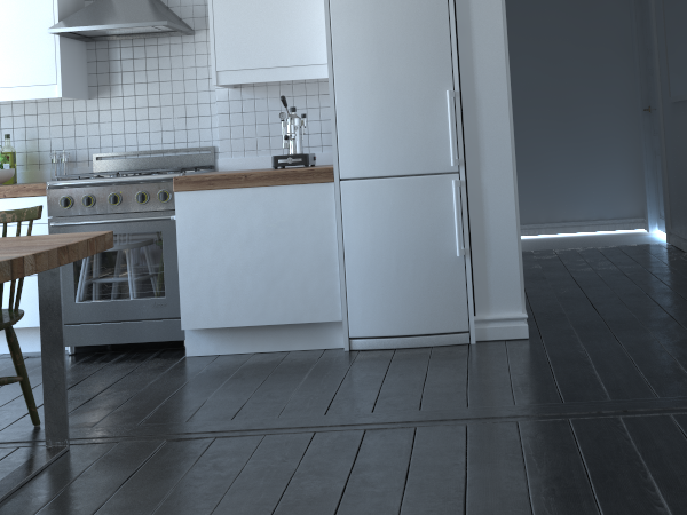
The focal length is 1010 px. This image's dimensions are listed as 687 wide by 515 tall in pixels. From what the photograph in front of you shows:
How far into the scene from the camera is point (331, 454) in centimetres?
337

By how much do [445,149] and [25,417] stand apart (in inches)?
83.7

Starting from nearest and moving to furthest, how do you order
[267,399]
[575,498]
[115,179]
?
[575,498], [267,399], [115,179]

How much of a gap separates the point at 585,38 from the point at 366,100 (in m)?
5.22

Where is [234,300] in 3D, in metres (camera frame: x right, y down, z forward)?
(-0.52, 0.20, 5.00)

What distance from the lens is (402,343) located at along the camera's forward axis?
4901 mm

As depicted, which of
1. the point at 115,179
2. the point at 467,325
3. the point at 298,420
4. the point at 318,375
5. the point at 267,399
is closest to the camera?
the point at 298,420

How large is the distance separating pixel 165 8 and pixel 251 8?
0.68 m

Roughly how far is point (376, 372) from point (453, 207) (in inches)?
34.8

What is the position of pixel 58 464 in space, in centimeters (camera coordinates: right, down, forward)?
(-92, 66, 354)

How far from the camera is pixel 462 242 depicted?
15.8 ft

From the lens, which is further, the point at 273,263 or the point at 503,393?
the point at 273,263

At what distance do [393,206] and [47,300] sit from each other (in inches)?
69.4

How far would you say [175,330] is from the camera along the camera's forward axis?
5.24 metres

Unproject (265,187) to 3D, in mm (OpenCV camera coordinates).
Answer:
(-377, -341, 4919)

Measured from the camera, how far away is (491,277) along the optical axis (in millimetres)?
4900

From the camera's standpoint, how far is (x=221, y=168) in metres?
5.64

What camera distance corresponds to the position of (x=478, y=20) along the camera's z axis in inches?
187

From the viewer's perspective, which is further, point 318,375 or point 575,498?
point 318,375

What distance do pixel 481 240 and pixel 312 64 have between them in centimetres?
126

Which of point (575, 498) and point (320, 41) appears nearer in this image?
point (575, 498)

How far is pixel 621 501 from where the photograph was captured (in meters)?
2.74

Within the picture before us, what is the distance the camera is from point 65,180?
527cm
